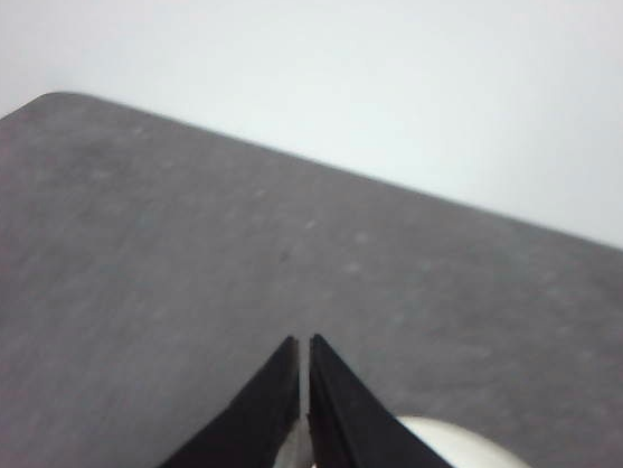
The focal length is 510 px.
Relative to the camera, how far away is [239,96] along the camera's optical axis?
71.4 centimetres

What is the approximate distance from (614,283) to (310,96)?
506 mm

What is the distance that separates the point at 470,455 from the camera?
0.350m

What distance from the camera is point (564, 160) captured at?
2.544 feet

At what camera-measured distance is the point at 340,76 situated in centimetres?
70.2

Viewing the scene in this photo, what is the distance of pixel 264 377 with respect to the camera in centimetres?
10.0

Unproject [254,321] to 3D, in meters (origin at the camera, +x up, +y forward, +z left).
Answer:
(-0.074, 0.425, 0.048)

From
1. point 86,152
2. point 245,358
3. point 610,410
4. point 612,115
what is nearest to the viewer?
point 245,358

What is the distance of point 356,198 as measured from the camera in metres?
0.704

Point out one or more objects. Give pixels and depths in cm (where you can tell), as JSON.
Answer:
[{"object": "white plate", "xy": [454, 461]}, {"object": "desk", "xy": [162, 274], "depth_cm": 43.9}]

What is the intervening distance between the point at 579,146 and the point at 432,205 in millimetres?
233

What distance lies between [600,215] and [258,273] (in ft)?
2.046

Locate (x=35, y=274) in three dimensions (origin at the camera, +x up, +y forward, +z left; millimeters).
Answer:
(-32, 392, 213)

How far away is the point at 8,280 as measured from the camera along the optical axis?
379 mm

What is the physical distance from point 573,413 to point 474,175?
41.5cm

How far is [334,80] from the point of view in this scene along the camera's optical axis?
0.704 meters

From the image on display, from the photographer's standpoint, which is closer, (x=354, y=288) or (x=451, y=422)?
(x=451, y=422)

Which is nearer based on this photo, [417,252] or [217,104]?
[417,252]
